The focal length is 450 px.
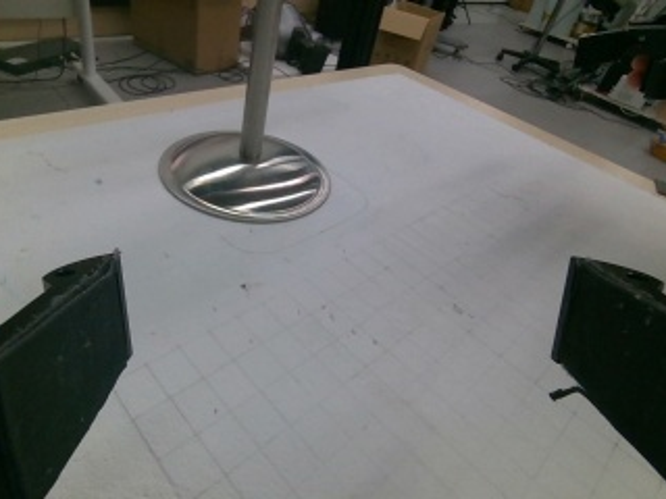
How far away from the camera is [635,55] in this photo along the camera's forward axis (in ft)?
1.199

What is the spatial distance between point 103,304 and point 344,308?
0.225 meters

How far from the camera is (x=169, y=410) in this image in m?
0.215

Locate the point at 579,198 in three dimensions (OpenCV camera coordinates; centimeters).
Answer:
(26.2, -5.5, 50.3)

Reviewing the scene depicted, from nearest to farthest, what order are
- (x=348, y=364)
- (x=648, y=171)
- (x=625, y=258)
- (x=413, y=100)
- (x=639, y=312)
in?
(x=639, y=312)
(x=348, y=364)
(x=625, y=258)
(x=413, y=100)
(x=648, y=171)

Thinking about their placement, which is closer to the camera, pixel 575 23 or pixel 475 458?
pixel 475 458

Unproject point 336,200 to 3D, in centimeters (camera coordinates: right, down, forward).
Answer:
(0.2, -4.2, 39.2)

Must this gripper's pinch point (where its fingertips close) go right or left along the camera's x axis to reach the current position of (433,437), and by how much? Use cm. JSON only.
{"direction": "right", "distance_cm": 5.2}

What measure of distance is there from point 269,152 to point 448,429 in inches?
11.09

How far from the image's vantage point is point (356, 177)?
1.418 feet

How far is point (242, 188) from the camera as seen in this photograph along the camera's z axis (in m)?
0.367

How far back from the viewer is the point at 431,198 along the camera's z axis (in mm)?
432

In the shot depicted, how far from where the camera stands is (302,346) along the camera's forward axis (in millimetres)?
264

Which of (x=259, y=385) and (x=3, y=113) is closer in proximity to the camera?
(x=259, y=385)

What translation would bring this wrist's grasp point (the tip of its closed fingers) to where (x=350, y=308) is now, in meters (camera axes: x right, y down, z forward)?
(0.011, 0.031, 0.183)

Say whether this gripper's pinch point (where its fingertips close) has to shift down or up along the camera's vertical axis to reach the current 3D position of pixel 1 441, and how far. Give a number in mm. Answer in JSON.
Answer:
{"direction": "down", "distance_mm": 17}

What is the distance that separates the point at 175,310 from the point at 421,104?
0.482 meters

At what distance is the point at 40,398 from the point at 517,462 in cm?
24.2

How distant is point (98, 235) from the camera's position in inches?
11.60

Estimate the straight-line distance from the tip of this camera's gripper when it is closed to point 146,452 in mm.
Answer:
146

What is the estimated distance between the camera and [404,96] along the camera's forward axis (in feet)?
2.088

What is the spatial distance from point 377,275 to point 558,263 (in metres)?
0.171

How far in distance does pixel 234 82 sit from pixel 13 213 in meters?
2.054

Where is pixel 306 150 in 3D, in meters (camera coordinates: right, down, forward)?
(-0.027, -0.099, 0.452)

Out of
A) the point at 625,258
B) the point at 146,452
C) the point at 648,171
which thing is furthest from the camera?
the point at 648,171

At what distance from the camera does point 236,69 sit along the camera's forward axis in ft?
7.473

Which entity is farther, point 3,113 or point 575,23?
point 575,23
